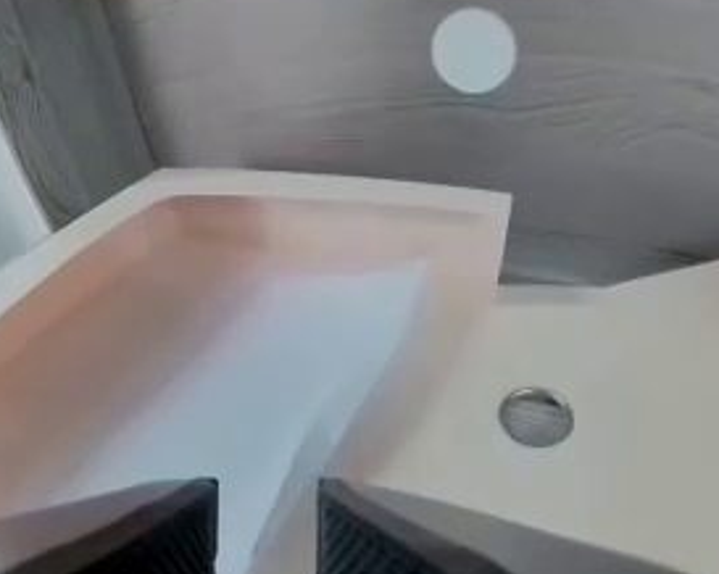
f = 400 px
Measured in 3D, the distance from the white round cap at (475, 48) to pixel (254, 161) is 19.9 cm.
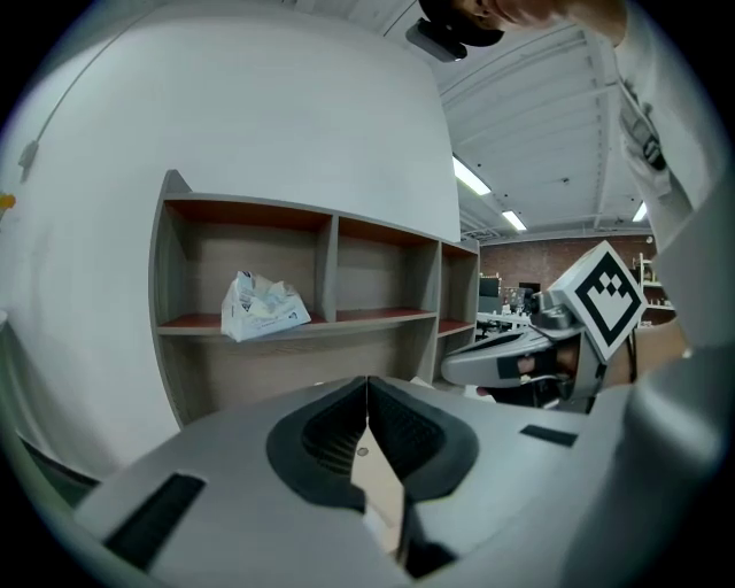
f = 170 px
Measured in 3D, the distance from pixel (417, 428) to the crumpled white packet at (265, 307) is 25.8 cm.
